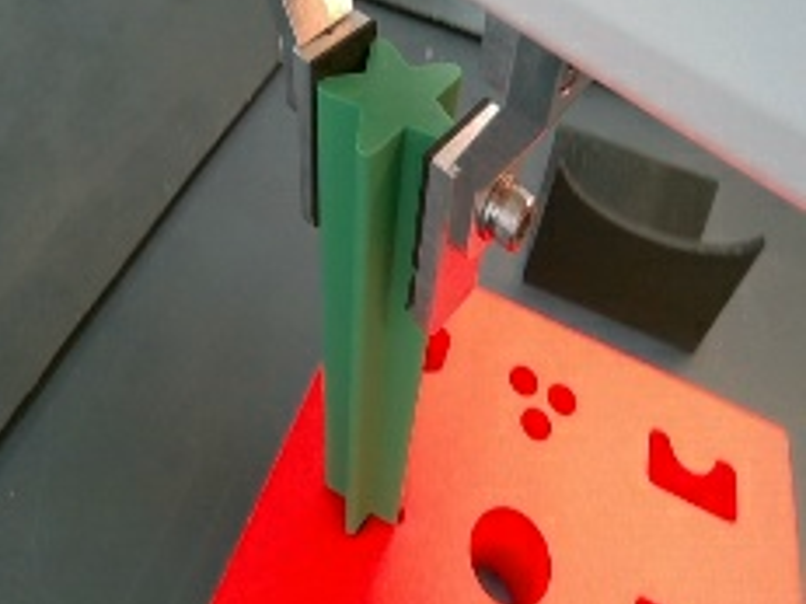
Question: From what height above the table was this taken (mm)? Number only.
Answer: 269

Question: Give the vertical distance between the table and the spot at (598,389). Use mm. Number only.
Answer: 49

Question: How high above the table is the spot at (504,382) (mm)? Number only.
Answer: 49

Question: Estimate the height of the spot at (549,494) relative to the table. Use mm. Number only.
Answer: 49

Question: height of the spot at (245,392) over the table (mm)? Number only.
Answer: 0

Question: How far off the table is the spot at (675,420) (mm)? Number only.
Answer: 49

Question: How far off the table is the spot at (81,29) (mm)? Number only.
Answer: 81

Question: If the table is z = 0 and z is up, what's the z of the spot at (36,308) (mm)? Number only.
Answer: 23

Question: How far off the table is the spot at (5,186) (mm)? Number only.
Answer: 60

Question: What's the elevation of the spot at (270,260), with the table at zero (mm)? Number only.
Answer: 0

